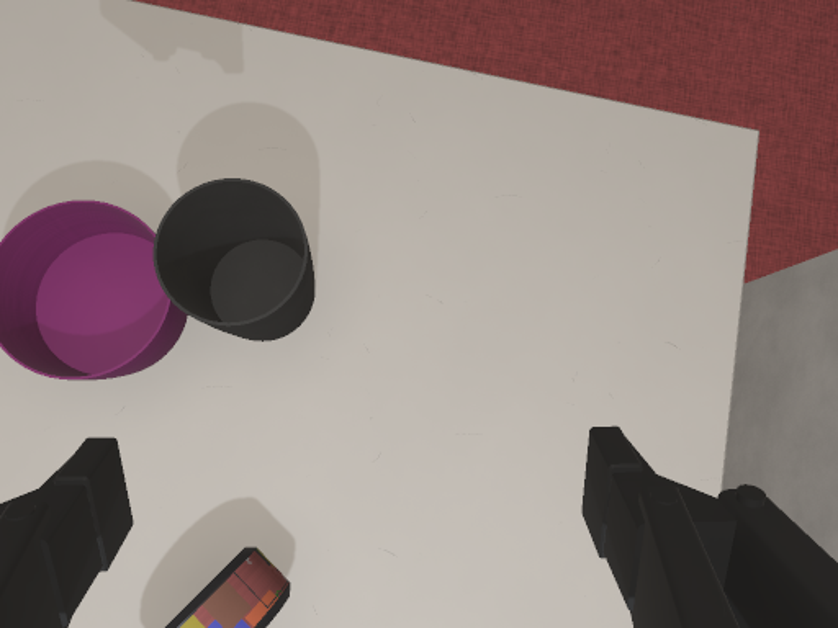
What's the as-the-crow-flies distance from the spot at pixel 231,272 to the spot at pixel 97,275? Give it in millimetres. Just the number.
80
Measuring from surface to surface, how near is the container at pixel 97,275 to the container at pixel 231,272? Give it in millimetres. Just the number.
5
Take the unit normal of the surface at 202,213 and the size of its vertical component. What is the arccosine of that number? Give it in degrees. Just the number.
88
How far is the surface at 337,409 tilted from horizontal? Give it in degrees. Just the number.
0
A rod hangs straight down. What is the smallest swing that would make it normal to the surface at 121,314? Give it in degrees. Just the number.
0
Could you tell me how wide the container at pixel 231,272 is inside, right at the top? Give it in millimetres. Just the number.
70
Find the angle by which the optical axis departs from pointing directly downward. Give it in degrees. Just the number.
10
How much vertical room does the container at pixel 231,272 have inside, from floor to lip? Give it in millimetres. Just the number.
93
